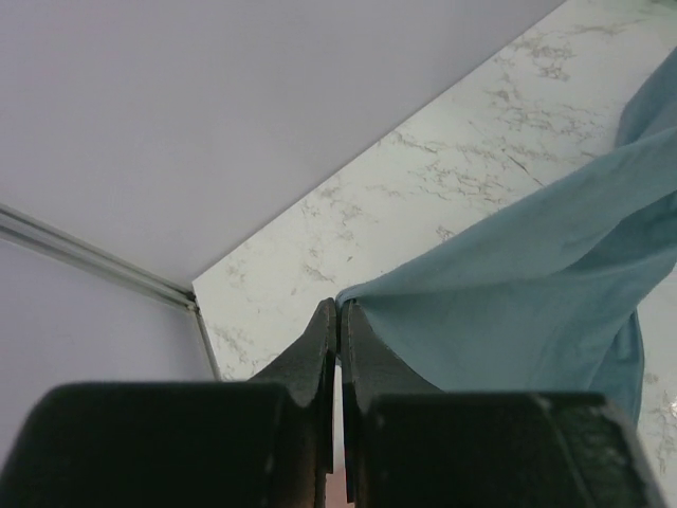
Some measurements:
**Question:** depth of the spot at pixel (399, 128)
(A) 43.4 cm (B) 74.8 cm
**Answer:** B

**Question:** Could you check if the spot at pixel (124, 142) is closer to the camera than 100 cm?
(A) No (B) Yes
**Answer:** B

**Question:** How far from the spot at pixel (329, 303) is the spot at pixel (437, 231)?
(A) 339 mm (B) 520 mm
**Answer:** B

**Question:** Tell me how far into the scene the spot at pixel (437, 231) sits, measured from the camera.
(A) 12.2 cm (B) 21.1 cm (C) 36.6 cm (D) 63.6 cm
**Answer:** D

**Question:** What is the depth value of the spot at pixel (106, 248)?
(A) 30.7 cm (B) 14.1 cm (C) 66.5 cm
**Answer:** C

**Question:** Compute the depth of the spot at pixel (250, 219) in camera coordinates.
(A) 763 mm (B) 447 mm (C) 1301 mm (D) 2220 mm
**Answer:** A

